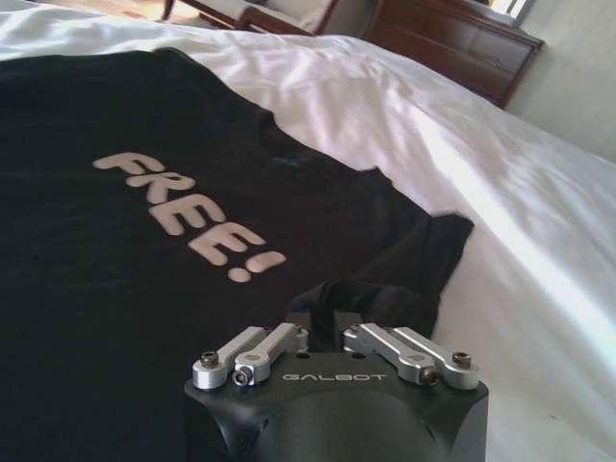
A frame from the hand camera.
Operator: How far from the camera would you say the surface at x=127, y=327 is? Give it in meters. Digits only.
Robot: 0.21
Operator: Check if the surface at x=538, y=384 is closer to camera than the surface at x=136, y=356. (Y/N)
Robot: N.
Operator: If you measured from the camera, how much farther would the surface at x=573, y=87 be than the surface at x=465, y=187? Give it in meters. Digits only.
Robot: 2.13
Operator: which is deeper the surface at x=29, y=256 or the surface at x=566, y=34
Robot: surface at x=566, y=34
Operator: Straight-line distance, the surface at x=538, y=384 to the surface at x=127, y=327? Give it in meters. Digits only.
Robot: 0.28
